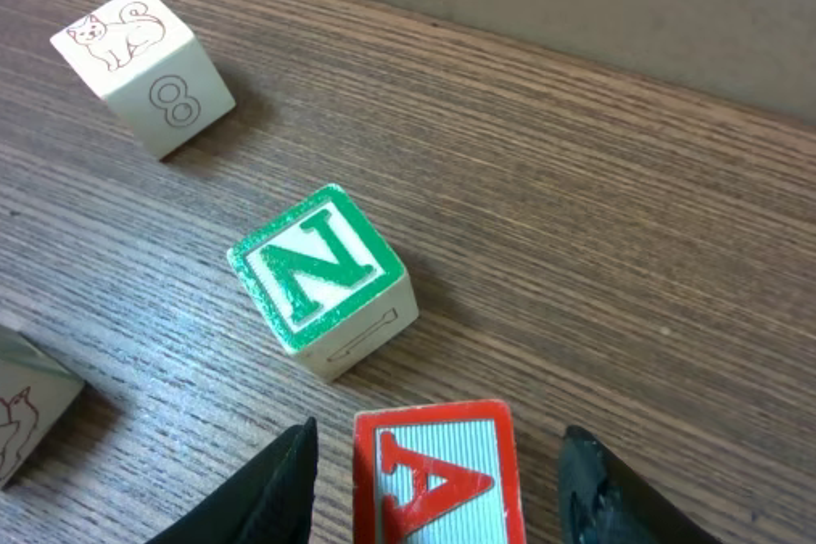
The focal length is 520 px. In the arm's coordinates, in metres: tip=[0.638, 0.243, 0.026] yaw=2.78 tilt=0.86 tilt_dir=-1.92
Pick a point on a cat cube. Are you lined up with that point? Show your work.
Cat cube: pixel (142, 68)
Where the gripper would land if it went straight down: (436, 450)
Gap right in the picture ≈ -0.080 m
Gap up in the picture ≈ 0.095 m
Picture right, in the arm's axes = (cos(yaw), sin(yaw)) = (cos(2.78), sin(2.78)) = (-0.935, 0.354)
Picture up, in the arm's axes = (-sin(yaw), cos(yaw)) = (-0.354, -0.935)
Move = gap right × picture right + gap up × picture up = -0.080 × (-0.935, 0.354) + 0.095 × (-0.354, -0.935) = (0.041, -0.117) m
Target = tip + move = (0.638, 0.243) + (0.041, -0.117) = (0.679, 0.126) m
Distance to move = √(0.041² + (-0.117)²) = 0.124 m
Lined up (within 0.02 m)? 0.124 ≥ 0.02, so no
